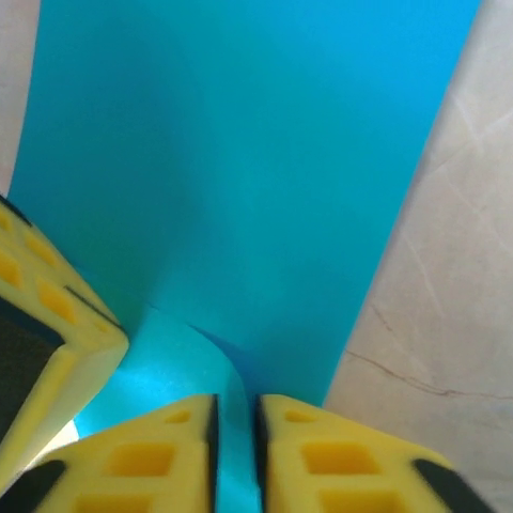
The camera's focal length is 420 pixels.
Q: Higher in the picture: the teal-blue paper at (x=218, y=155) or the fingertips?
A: In the picture, the teal-blue paper at (x=218, y=155) appears higher than the fingertips.
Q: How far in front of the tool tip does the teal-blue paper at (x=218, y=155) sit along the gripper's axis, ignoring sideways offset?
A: The teal-blue paper at (x=218, y=155): 0.9 in.
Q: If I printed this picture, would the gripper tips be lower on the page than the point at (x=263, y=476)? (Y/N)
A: N.
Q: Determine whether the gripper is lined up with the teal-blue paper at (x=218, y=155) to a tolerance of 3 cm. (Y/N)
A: N
